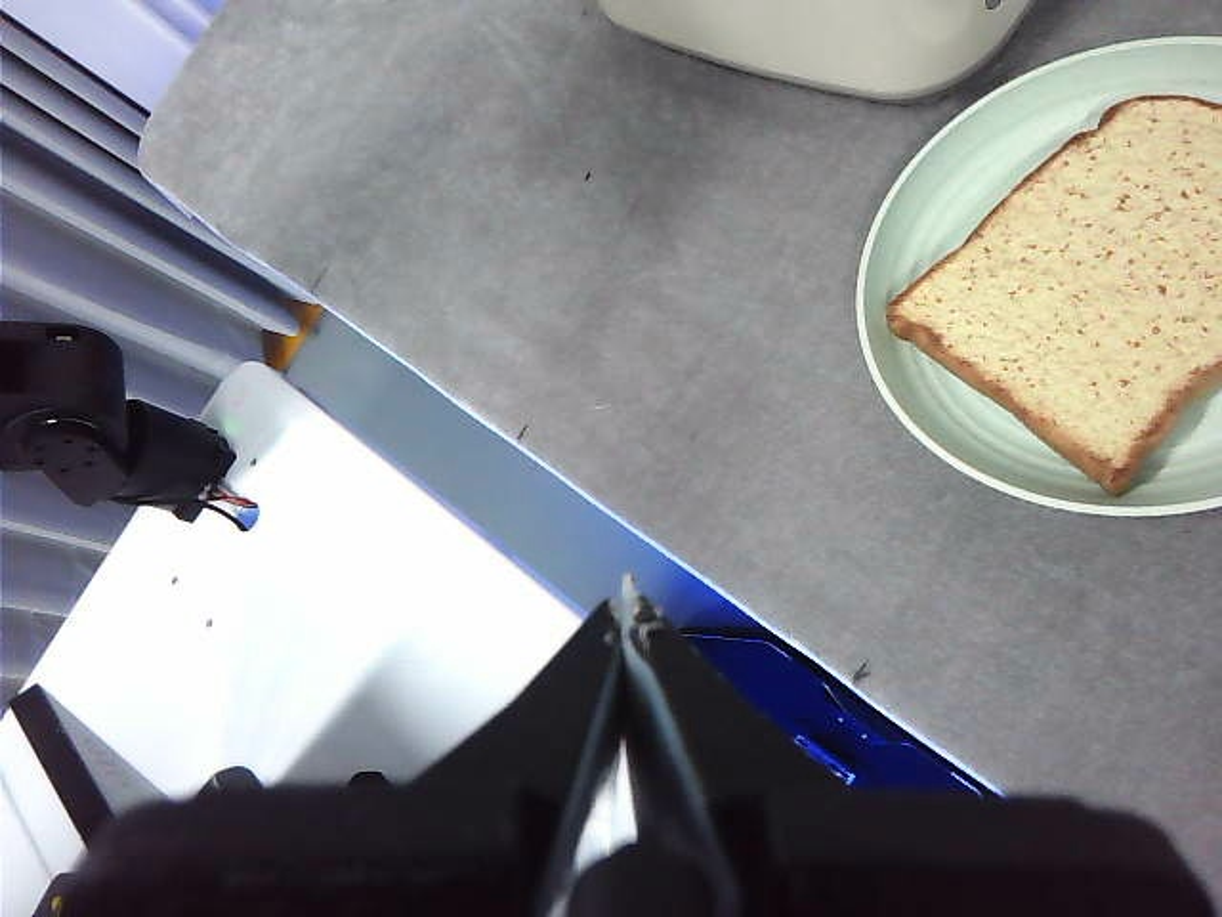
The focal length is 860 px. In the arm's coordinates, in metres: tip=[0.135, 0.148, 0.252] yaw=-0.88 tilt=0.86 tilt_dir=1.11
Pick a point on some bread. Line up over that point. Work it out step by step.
Bread: pixel (1075, 306)
Going straight down, the gripper lands at: (890, 743)
Gap right in the image ≈ 0.092 m
Gap up in the image ≈ 0.155 m
Image right, in the arm's axes = (cos(yaw), sin(yaw)) = (cos(-0.88), sin(-0.88)) = (0.637, -0.771)
Image up, in the arm's axes = (-sin(yaw), cos(yaw)) = (0.771, 0.637)
Move = gap right × image right + gap up × image up = 0.092 × (0.637, -0.771) + 0.155 × (0.771, 0.637) = (0.178, 0.028) m
Target = tip + move = (0.135, 0.148) + (0.178, 0.028) = (0.313, 0.176) m
Length of the move = √(0.178² + 0.028²) = 0.180 m
Already lined up (within 0.02 m)? 0.180 ≥ 0.02, so no
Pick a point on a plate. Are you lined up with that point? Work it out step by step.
Plate: pixel (982, 153)
Going straight down, the gripper lands at: (890, 743)
Gap right in the image ≈ 0.070 m
Gap up in the image ≈ 0.240 m
Image right, in the arm's axes = (cos(yaw), sin(yaw)) = (cos(-0.88), sin(-0.88)) = (0.637, -0.771)
Image up, in the arm's axes = (-sin(yaw), cos(yaw)) = (0.771, 0.637)
Move = gap right × image right + gap up × image up = 0.070 × (0.637, -0.771) + 0.240 × (0.771, 0.637) = (0.230, 0.099) m
Target = tip + move = (0.135, 0.148) + (0.230, 0.099) = (0.365, 0.247) m
Length of the move = √(0.230² + 0.099²) = 0.250 m
Lined up (within 0.02 m)? 0.250 ≥ 0.02, so no
